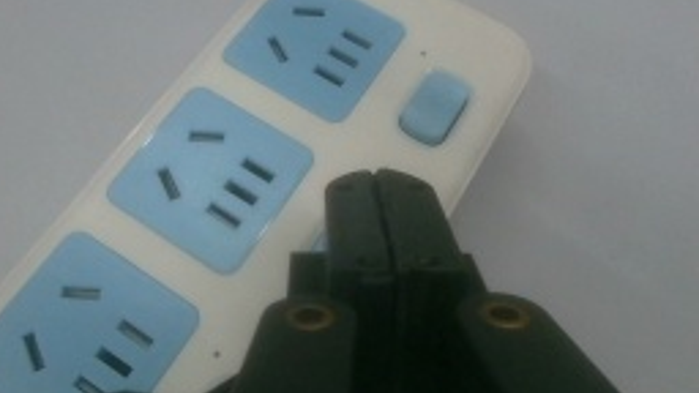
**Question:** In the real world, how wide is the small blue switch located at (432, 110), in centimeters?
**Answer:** I'd put it at 1.2 cm.

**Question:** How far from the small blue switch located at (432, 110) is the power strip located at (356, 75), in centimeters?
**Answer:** My estimate is 2.1 cm.

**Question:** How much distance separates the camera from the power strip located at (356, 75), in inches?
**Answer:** Depth: 5.7 in.

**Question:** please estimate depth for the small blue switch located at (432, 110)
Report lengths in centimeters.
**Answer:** About 14.0 cm.

